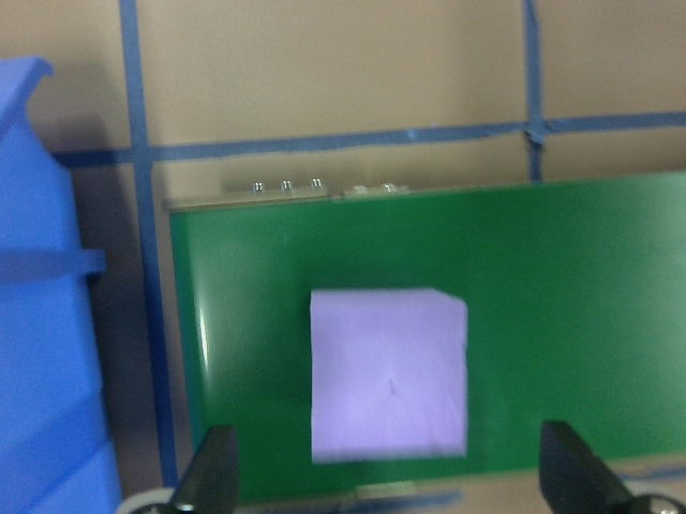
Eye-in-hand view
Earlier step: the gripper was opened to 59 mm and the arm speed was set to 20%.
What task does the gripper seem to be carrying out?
It seems to be reaching to pick up the purple item from the green surface.

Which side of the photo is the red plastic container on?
Left, but it's blue, not red.

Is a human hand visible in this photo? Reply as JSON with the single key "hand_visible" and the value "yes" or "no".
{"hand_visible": "no"}

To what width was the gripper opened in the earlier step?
59 mm

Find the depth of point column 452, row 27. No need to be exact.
31 cm

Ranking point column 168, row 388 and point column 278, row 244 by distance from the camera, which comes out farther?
point column 168, row 388

